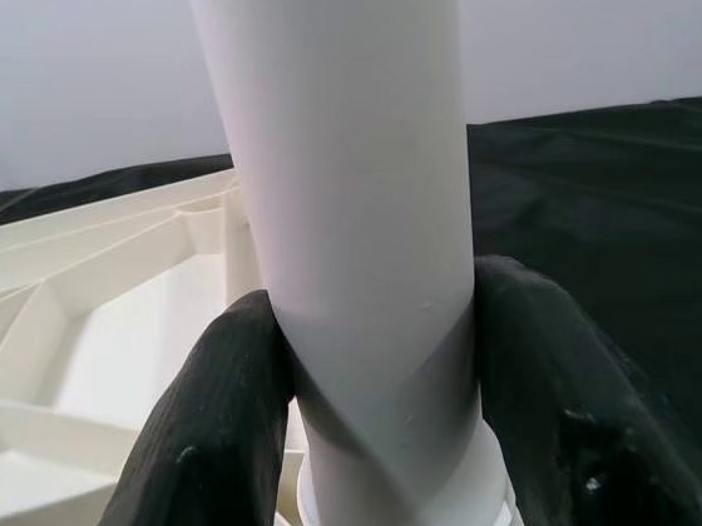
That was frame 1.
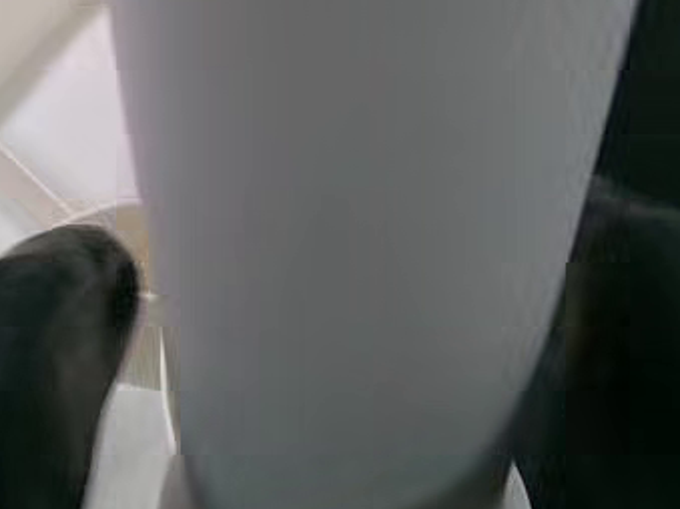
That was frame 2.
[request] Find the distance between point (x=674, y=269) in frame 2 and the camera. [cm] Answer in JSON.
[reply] {"value_cm": 7.2}
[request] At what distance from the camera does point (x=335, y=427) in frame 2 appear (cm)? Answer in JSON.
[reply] {"value_cm": 6.5}
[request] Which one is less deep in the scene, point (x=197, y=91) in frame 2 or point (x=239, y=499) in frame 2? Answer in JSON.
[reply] {"value": "point (x=197, y=91) in frame 2"}
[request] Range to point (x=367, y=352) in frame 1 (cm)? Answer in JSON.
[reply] {"value_cm": 7.5}
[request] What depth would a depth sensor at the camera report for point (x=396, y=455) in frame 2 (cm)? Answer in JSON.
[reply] {"value_cm": 6.8}
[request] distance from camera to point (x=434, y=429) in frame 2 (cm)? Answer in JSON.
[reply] {"value_cm": 6.7}
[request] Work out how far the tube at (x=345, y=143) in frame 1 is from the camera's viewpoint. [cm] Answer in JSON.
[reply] {"value_cm": 6.3}
